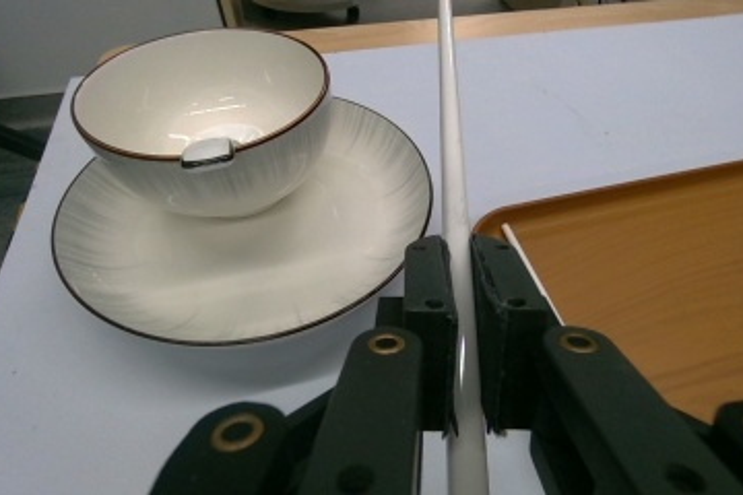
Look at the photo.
Input: Compared with the white plate at (192, 281), which side is the white chopstick at (506, 227) on in the image, left or right?
Output: Right.
Input: Must the white bowl at (199, 110) go left or right to be in the horizontal centre of the picture?
Output: Right.
Input: Horizontally in the image, is the wooden tray at (688, 262) on the left or the right of the white bowl at (199, 110)?
Output: Right.
Input: If the fingers spread to 20 centimeters, is the white bowl at (199, 110) too wide for them?
Output: No.
